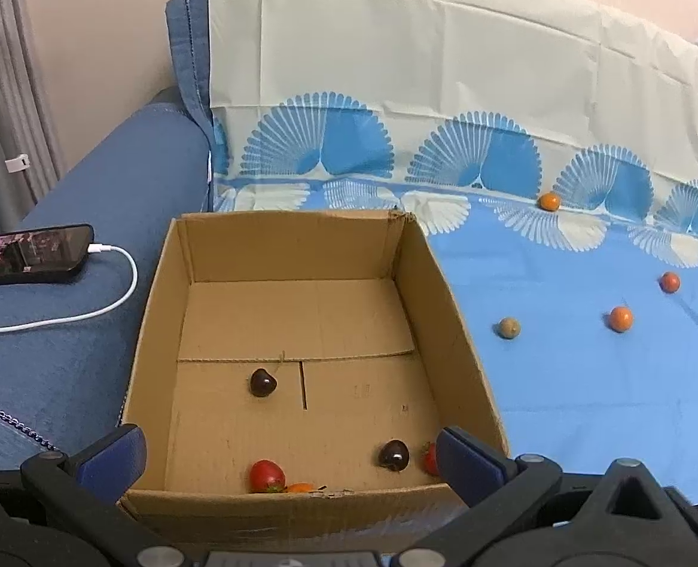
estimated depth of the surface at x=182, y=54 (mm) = 651
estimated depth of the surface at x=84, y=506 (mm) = 63
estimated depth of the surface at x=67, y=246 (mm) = 356
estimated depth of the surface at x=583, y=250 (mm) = 709
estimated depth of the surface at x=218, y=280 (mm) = 537
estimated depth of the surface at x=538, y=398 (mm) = 475
